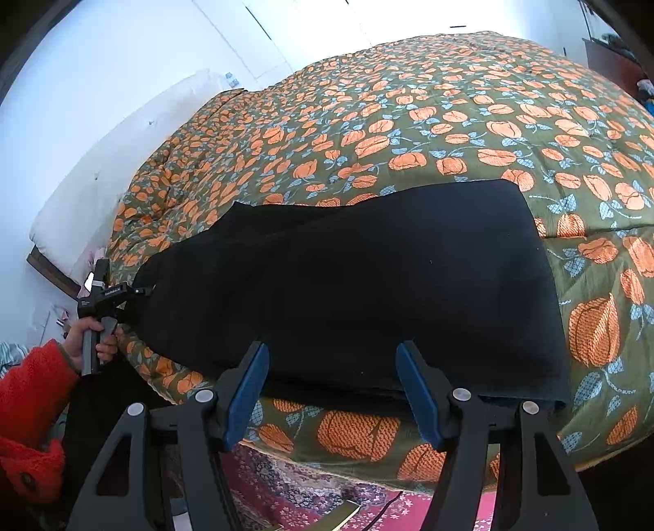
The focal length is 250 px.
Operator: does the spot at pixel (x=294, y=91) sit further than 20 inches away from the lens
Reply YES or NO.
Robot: YES
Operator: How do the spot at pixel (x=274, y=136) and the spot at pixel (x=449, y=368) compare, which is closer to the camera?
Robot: spot at pixel (x=449, y=368)
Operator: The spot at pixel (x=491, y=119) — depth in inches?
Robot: 9.5
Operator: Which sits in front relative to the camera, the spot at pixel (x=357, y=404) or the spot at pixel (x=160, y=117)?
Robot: spot at pixel (x=357, y=404)
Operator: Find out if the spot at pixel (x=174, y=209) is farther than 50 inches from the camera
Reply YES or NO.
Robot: NO
